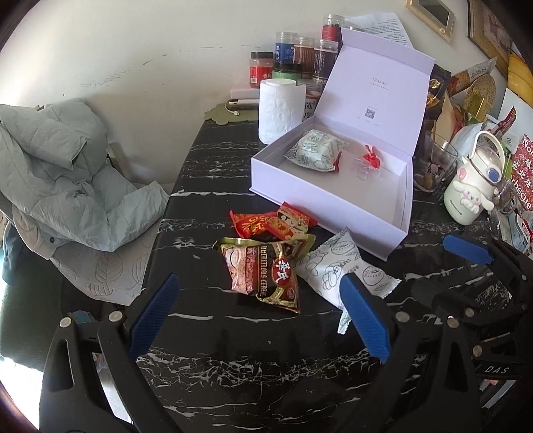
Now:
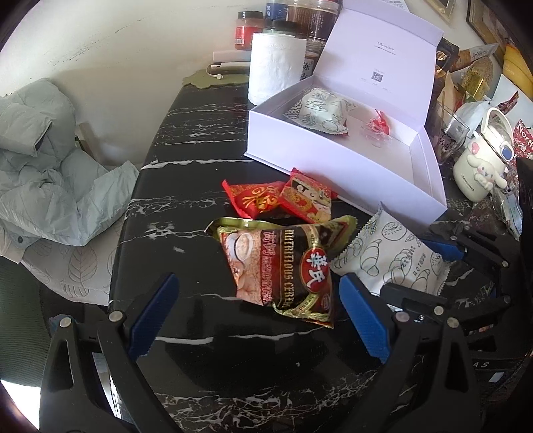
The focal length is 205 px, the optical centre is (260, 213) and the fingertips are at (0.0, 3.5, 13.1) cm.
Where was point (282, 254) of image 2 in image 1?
[259, 261]
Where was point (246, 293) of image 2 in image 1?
[237, 286]
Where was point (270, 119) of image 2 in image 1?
[265, 165]
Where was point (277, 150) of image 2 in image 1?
[273, 188]
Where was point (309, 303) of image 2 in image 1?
[278, 294]
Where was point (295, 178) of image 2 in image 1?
[280, 210]
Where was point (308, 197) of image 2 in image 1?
[288, 224]
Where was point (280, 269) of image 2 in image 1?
[258, 271]
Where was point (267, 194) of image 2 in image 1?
[259, 222]
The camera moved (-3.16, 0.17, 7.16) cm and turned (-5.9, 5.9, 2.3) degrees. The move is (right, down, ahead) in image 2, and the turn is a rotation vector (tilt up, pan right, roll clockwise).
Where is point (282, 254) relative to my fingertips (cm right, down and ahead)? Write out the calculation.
Match in image 1: (259, 261)
Lens distortion: small
Corrected for the turn = (259, 261) rotated by (5.9, -5.9, -2.3) degrees = (239, 240)
Disparity in x = 239 - 282 = -43 px
Pixels from centre = 239 - 260 = -21 px
Depth = (focal length * move right - pixels from centre * move ahead) / disparity = (205 * (-3.16) - (-21) * 7.16) / (-43) = (-647.8 - (-150.36)) / (-43) = -497.44 / (-43) = 11.6 cm
Right of the camera = (x - centre x) * depth / focal length = (282 - 260) * 11.6 / 205 = 1.2 cm
Down from the camera = (y - centre y) * depth / focal length = (254 - 213) * 11.6 / 205 = 2.3 cm
From the fingertips = (right, down, depth) - fingertips = (1.2, 2.3, 11.6) - (0.0, 3.5, 13.1) = (1.2, -1.2, -1.5) cm
Would the fingertips close on that exact spot? maybe
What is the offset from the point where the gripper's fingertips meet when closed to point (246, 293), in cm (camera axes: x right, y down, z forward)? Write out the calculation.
Match in image 1: (237, 286)
Lens distortion: small
Corrected for the turn = (237, 286) rotated by (5.9, -5.9, -2.3) degrees = (219, 265)
Disparity in y = 265 - 293 = -28 px
Pixels from centre = 265 - 213 = 52 px
Depth = (focal length * move down - pixels from centre * move ahead) / disparity = (205 * 0.17 - 52 * 7.16) / (-28) = (34.85 - 372.32) / (-28) = -337.47 / (-28) = 12.1 cm
Right of the camera ~ -0.9 cm
Down from the camera ~ 5.0 cm
From the fingertips = (right, down, depth) - fingertips = (-0.9, 5.0, 12.1) - (0.0, 3.5, 13.1) = (-0.9, 1.5, -1.0) cm
Would the fingertips close on that exact spot? maybe
